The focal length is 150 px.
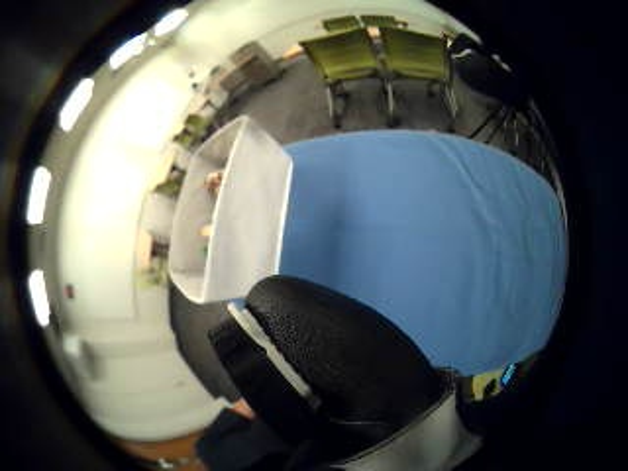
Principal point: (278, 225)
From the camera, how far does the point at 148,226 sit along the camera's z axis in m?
2.118

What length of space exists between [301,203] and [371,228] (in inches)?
6.14

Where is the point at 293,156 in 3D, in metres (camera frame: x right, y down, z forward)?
(0.037, -0.180, 0.371)

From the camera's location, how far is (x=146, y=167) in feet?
6.354

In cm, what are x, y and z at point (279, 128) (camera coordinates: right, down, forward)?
(0.6, -108.6, 151.9)

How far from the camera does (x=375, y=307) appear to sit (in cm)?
20.9

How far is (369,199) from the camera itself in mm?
250

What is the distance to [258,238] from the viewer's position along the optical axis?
27.9cm

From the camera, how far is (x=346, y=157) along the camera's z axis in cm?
28.9

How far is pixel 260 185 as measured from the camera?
0.279 meters

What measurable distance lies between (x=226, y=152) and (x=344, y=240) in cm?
35.9

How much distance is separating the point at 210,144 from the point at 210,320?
195.9cm

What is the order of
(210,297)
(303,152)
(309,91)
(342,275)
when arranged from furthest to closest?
(309,91)
(303,152)
(342,275)
(210,297)

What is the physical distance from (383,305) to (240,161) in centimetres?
34.2

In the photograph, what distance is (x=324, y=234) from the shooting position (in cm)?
28.9

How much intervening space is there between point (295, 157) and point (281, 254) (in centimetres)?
24.1

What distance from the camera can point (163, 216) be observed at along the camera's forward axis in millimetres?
2314

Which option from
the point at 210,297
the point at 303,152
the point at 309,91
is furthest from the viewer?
the point at 309,91

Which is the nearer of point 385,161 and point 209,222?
point 385,161

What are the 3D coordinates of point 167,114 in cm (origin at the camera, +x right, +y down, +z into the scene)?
(-201.8, -201.4, 193.4)

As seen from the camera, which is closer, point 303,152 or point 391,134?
point 391,134

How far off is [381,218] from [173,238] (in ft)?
1.553
